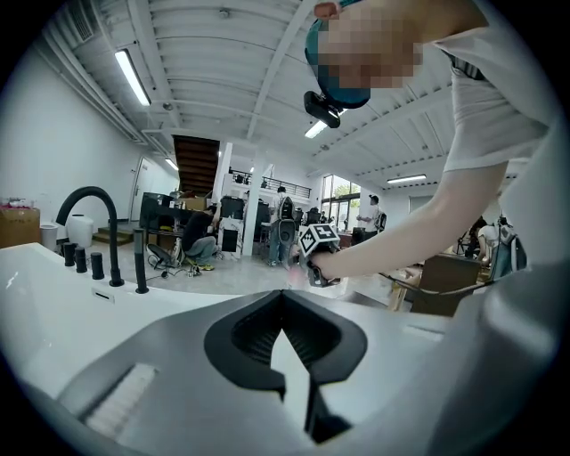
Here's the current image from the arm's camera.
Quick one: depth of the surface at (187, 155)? The surface at (187, 155) sits about 2.923 metres away.
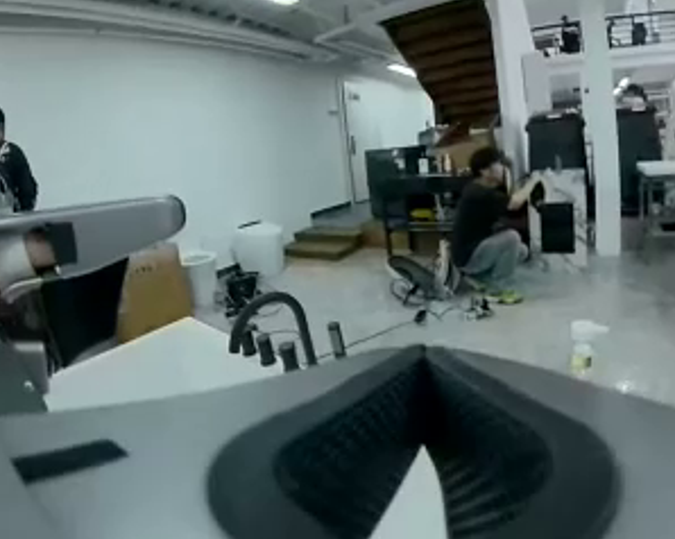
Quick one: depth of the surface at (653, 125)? The surface at (653, 125) sits about 1.892 metres away.
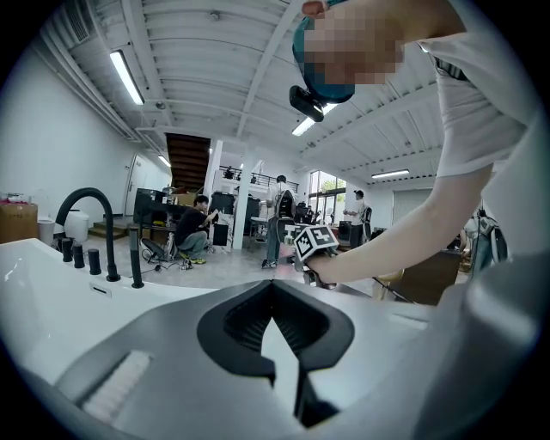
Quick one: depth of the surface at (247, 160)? The surface at (247, 160) sits about 2.948 metres away.
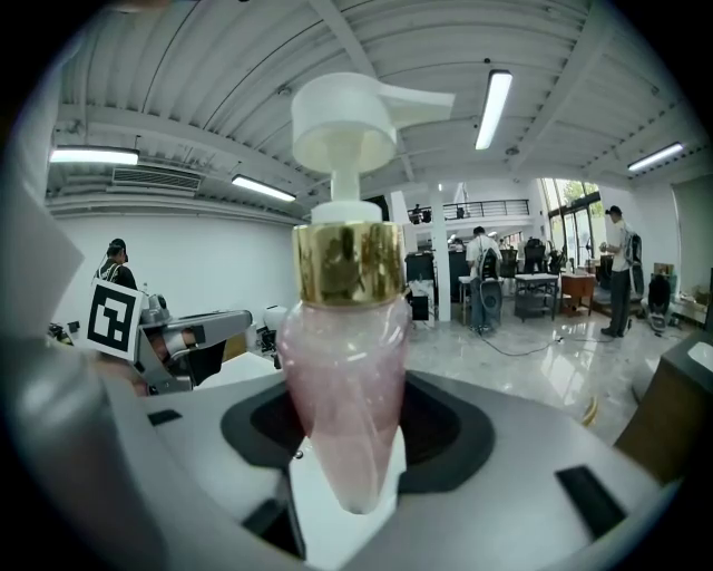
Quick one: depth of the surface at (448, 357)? The surface at (448, 357) sits about 1.807 metres away.
